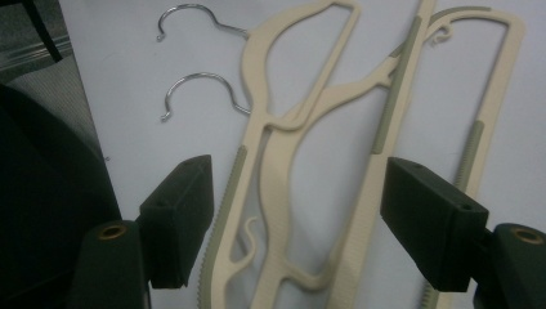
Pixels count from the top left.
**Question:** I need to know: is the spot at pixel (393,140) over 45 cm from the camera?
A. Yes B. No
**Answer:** B

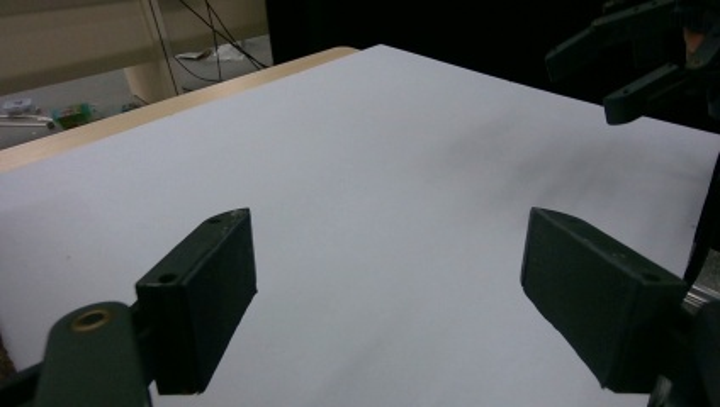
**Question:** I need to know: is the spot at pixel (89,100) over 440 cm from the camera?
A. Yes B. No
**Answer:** B

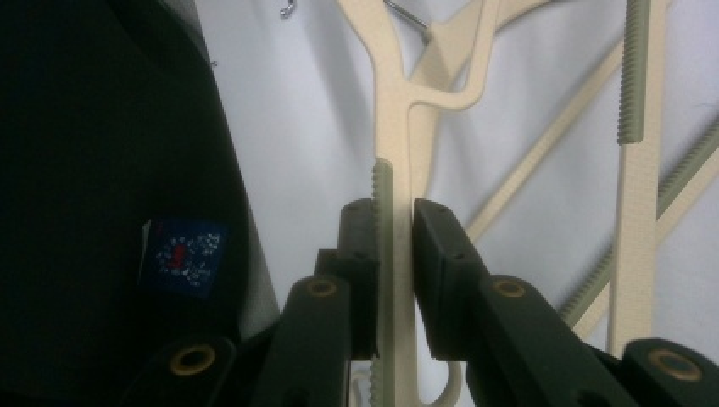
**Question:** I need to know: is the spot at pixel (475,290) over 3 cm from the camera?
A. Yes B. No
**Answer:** A

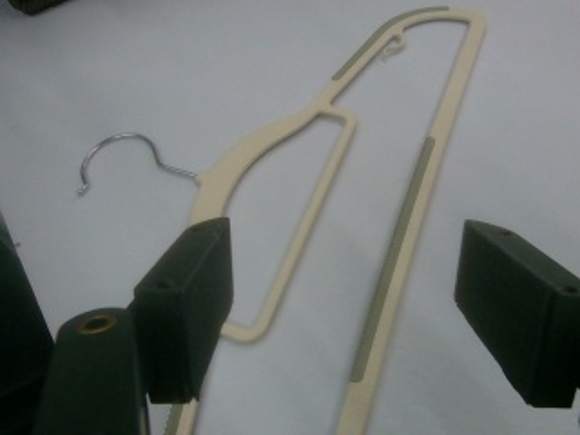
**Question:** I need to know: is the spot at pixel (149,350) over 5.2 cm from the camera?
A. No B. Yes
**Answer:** B

